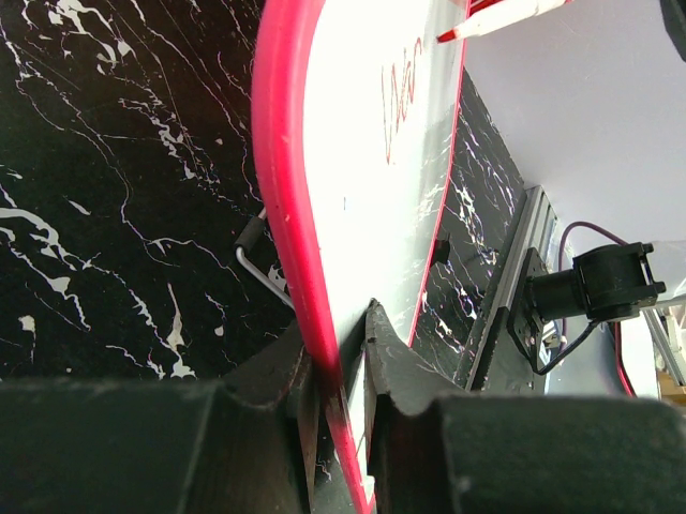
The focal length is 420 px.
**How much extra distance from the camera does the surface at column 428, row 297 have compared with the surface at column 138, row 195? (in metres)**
0.182

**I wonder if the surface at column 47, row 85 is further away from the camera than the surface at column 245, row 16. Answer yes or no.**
No.

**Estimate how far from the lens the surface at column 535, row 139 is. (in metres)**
0.753

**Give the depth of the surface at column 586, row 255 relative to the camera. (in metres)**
0.522

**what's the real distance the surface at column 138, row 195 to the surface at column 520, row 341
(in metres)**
0.461

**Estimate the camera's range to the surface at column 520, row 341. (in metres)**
0.518

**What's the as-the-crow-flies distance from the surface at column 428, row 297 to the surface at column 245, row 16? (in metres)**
0.291

